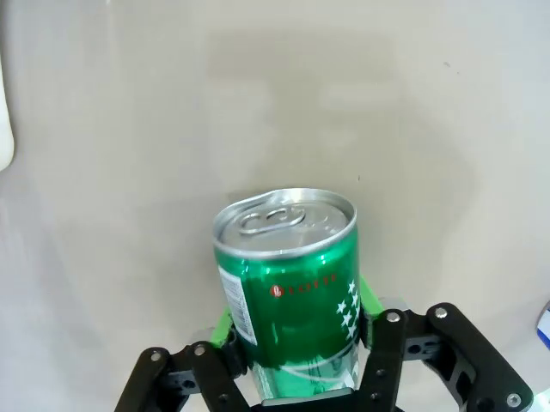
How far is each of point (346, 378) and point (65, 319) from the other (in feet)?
0.578

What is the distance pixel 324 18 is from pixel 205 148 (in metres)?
0.072

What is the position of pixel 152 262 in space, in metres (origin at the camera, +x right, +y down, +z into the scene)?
(-0.061, 0.026, 0.146)

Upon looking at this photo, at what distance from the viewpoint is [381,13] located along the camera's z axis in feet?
0.336

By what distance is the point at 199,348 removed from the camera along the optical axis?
10.0 centimetres

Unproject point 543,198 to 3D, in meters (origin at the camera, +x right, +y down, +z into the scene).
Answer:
(0.156, -0.007, 0.133)

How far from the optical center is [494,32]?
0.101 m

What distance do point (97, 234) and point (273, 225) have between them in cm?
9.4

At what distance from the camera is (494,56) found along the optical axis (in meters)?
0.106

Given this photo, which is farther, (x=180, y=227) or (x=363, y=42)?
(x=180, y=227)

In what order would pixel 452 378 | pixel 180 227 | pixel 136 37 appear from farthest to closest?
1. pixel 180 227
2. pixel 136 37
3. pixel 452 378

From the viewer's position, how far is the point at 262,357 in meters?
0.107

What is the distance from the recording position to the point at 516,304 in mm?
162

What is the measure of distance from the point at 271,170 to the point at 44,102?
116 millimetres

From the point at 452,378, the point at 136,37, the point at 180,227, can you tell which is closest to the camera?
the point at 452,378

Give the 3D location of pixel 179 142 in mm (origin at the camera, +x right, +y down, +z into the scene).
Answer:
(-40, -29, 123)

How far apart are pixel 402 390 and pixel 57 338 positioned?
256 millimetres

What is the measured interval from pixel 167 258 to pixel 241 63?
9.6 centimetres

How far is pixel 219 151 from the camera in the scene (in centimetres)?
12.5

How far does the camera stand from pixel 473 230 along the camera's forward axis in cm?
14.0

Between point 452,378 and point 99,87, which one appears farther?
point 99,87

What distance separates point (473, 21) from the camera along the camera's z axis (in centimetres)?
10.0

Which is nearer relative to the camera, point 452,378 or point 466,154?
point 452,378
